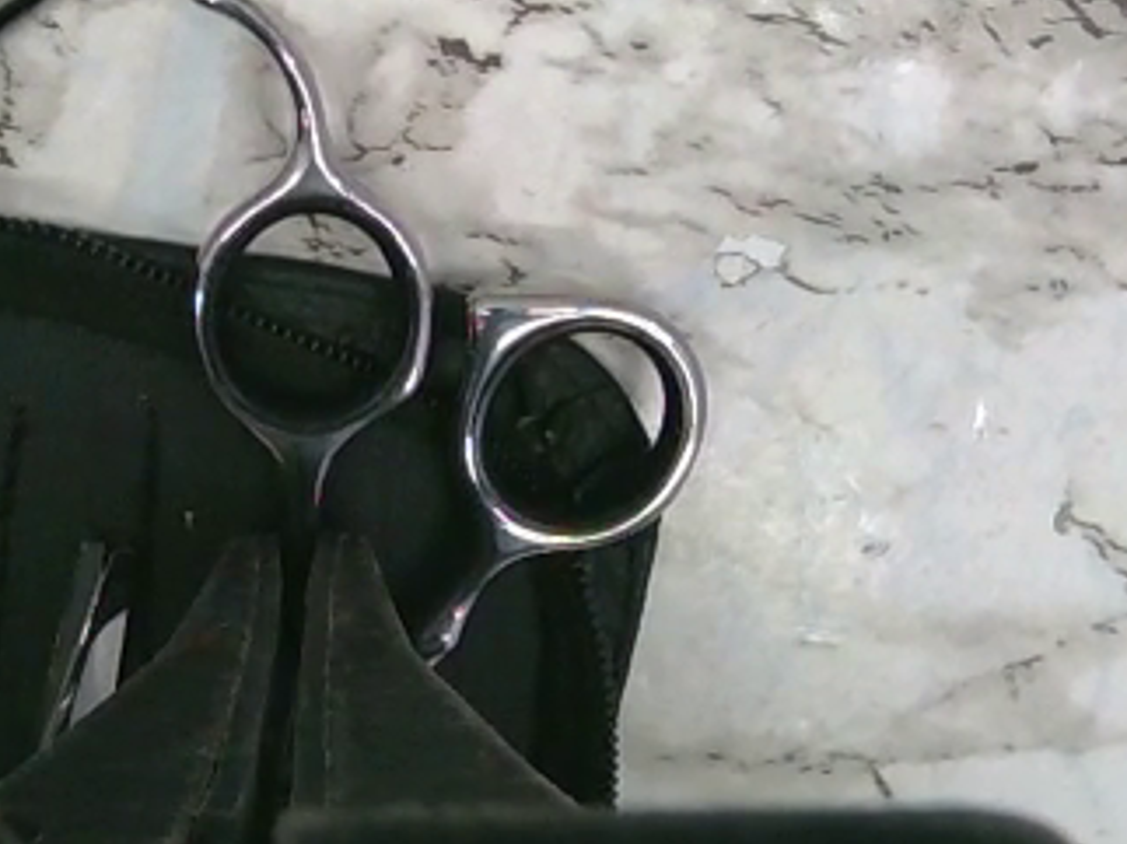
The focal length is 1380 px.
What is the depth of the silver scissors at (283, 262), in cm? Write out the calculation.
Actual size ~ 2.3 cm
Edge pixels: (197, 262), (421, 262)
Size in the image = 421 - 197 = 224 px
Depth = focal length * actual size / size in the image = 1380 * 2.3 / 224 = 14.2 cm
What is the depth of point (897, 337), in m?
0.152
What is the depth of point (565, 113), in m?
0.144
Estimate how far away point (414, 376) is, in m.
0.146
